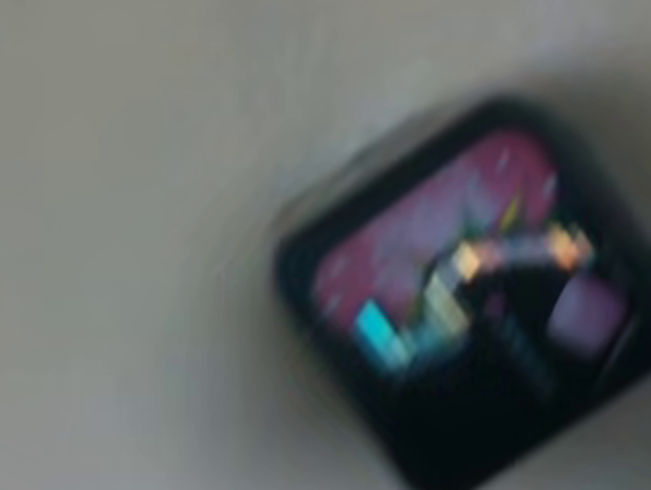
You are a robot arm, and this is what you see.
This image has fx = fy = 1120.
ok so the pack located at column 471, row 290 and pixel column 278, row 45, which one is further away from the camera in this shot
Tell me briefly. Pixel column 278, row 45 lies farther out.
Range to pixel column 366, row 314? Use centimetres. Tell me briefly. It's about 15.1 cm away.
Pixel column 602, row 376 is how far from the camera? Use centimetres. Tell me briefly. Estimated at 15.3 cm.
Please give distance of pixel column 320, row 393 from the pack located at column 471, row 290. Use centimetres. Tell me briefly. 8.9 cm
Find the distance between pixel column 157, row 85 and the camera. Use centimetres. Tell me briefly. The depth is 22.7 cm.
